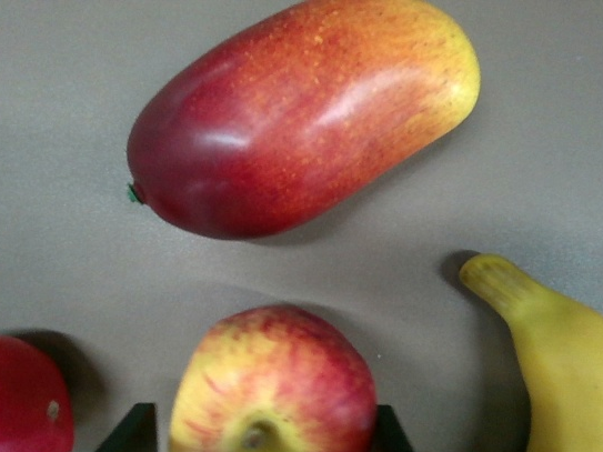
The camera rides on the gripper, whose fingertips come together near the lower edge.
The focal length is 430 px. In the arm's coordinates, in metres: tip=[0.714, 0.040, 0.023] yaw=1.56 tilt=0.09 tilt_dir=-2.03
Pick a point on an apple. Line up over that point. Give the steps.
Apple: at (272, 421)
Where the gripper would land: (263, 434)
Error right in the image ≈ 0.008 m
Error up in the image ≈ 0.019 m
Image right, in the arm's axes = (cos(yaw), sin(yaw)) = (cos(1.56), sin(1.56)) = (0.011, 1.000)
Image up, in the arm's axes = (-sin(yaw), cos(yaw)) = (-1.000, 0.011)
Move = error right × image right + error up × image up = 0.008 × (0.011, 1.000) + 0.019 × (-1.000, 0.011) = (-0.019, 0.008) m
New position = tip + move = (0.714, 0.040) + (-0.019, 0.008) = (0.695, 0.048) m
Distance to move = √((-0.019)² + 0.008²) = 0.021 m
Lined up before the move (within 0.02 m)? 0.021 ≥ 0.02, so no
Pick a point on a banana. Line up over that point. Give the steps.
Banana: at (581, 367)
Where the gripper would land: (263, 434)
Error right in the image ≈ 0.113 m
Error up in the image ≈ 0.027 m
Image right, in the arm's axes = (cos(yaw), sin(yaw)) = (cos(1.56), sin(1.56)) = (0.011, 1.000)
Image up, in the arm's axes = (-sin(yaw), cos(yaw)) = (-1.000, 0.011)
Move = error right × image right + error up × image up = 0.113 × (0.011, 1.000) + 0.027 × (-1.000, 0.011) = (-0.026, 0.113) m
New position = tip + move = (0.714, 0.040) + (-0.026, 0.113) = (0.688, 0.153) m
Distance to move = √((-0.026)² + 0.113²) = 0.116 m
Lined up before the move (within 0.02 m)? 0.116 ≥ 0.02, so no
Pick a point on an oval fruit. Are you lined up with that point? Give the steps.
Oval fruit: at (329, 91)
Where the gripper would land: (263, 434)
Error right in the image ≈ 0.027 m
Error up in the image ≈ 0.115 m
Image right, in the arm's axes = (cos(yaw), sin(yaw)) = (cos(1.56), sin(1.56)) = (0.011, 1.000)
Image up, in the arm's axes = (-sin(yaw), cos(yaw)) = (-1.000, 0.011)
Move = error right × image right + error up × image up = 0.027 × (0.011, 1.000) + 0.115 × (-1.000, 0.011) = (-0.115, 0.028) m
New position = tip + move = (0.714, 0.040) + (-0.115, 0.028) = (0.599, 0.068) m
Distance to move = √((-0.115)² + 0.028²) = 0.118 m
Lined up (within 0.02 m)? 0.118 ≥ 0.02, so no
